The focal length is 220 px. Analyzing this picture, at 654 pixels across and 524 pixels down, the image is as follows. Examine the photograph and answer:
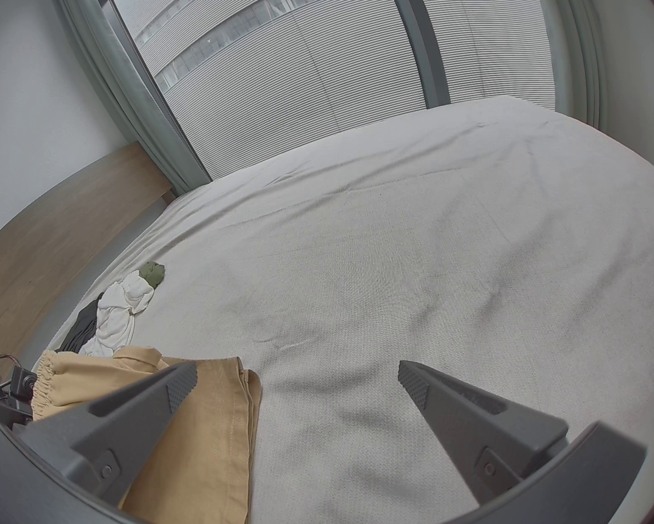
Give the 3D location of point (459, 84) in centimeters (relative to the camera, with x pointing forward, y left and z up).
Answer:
(74.7, -64.5, 79.9)

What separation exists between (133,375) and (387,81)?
1.29 metres

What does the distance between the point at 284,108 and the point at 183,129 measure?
65.3 cm

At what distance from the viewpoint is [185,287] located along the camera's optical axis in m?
0.37

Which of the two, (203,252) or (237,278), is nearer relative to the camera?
(237,278)

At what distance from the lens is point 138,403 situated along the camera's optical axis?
4.4 cm

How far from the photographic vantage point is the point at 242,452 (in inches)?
5.48

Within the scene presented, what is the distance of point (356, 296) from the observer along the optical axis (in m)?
0.24

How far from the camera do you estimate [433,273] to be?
225 millimetres

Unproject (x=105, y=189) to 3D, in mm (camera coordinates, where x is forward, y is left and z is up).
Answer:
(722, 1115, 369)

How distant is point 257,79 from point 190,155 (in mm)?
569

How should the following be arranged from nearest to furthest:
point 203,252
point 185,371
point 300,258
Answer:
point 185,371 < point 300,258 < point 203,252

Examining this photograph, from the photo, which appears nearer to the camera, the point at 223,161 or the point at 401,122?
the point at 401,122

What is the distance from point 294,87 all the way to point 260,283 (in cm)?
107.1

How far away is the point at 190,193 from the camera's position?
1.07 meters

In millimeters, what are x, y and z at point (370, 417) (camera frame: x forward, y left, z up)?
(145, -36, -117)

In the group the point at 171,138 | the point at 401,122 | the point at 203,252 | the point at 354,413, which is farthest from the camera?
the point at 171,138

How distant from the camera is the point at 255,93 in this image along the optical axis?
35.49 inches

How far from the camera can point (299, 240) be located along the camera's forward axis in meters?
0.35

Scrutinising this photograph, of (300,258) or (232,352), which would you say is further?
(300,258)

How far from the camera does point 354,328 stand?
209 millimetres

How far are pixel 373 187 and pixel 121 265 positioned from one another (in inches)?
37.78

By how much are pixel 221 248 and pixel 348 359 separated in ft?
1.19
